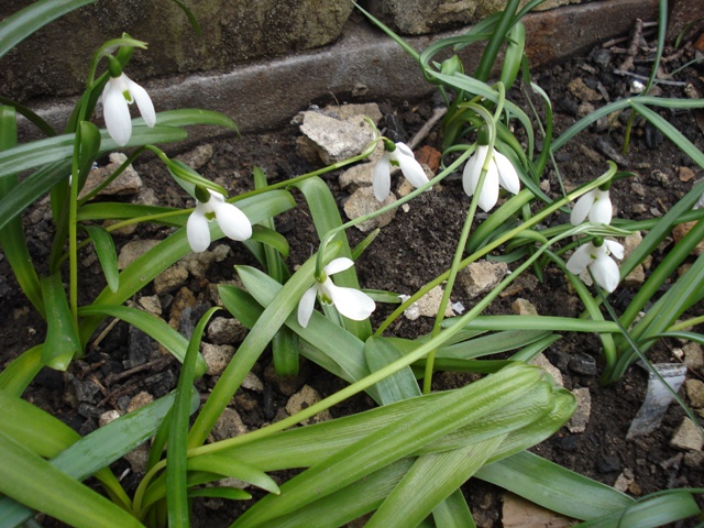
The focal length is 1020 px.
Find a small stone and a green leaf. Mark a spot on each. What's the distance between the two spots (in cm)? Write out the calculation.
Small stone: pixel (369, 207), depth ≈ 47.5 cm
Green leaf: pixel (149, 329), depth ≈ 38.4 cm
Difference across the image ≈ 9.9 cm
Depth difference = 47.5 - 38.4 = 9.1 cm
Distance = sqrt(difference across the image^2 + depth difference^2) = sqrt(9.9^2 + 9.1^2) = 13.4 cm
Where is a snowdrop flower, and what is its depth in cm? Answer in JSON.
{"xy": [336, 296], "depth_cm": 36.4}
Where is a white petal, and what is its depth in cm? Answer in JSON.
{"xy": [117, 112], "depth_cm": 35.8}
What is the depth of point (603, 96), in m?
0.558
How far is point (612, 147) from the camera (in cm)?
53.0
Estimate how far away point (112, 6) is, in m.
0.451
